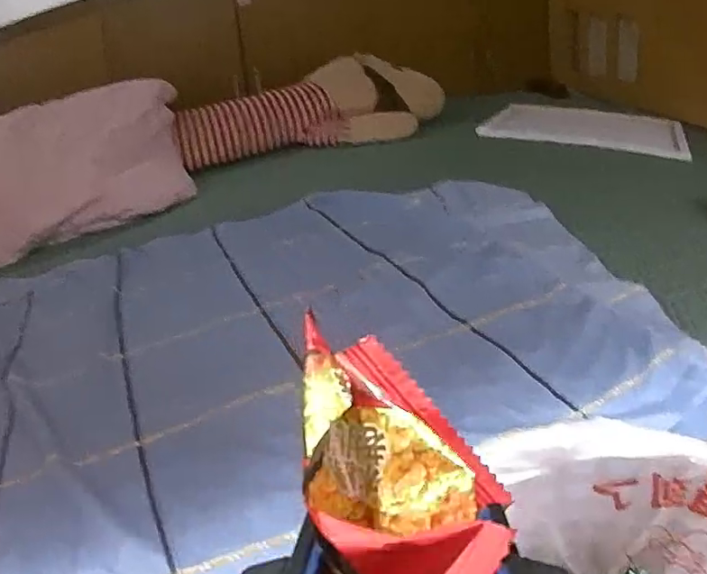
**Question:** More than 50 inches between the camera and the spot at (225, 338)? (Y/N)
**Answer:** N

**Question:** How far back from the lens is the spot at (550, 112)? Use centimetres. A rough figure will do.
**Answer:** approx. 142 centimetres

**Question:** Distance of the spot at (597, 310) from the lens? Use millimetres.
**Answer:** approx. 524 millimetres

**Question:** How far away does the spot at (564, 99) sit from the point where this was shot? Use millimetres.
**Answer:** approx. 1631 millimetres

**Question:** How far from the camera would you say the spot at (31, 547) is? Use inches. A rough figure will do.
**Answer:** approx. 13 inches

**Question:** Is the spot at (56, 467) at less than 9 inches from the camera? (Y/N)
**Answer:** N

